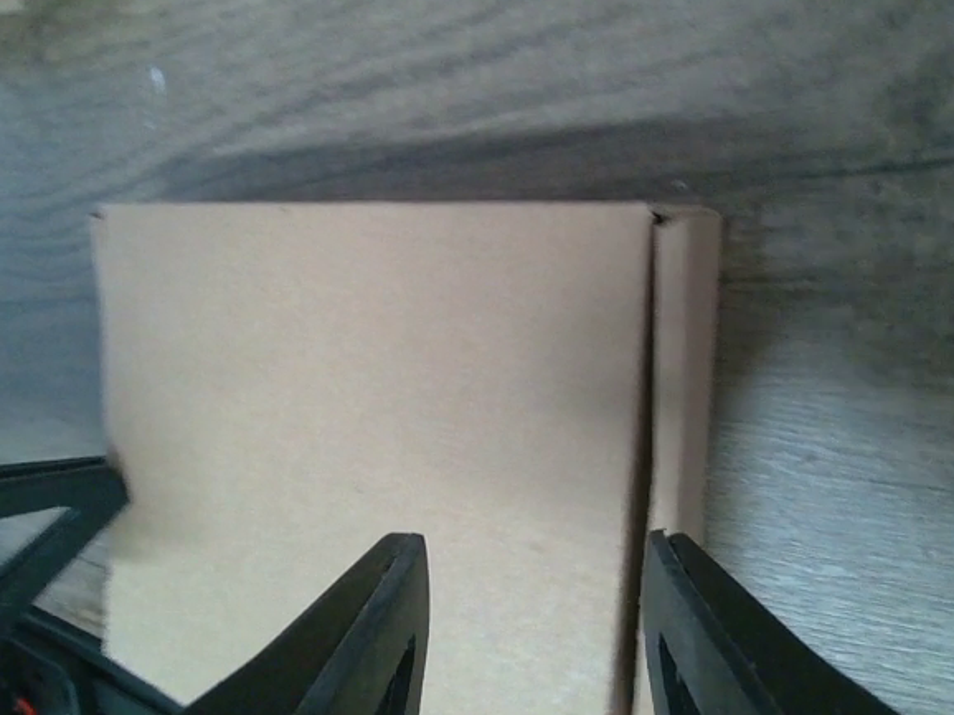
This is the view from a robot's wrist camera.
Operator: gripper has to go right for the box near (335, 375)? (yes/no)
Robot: no
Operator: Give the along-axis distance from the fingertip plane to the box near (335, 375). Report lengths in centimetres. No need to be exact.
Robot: 7
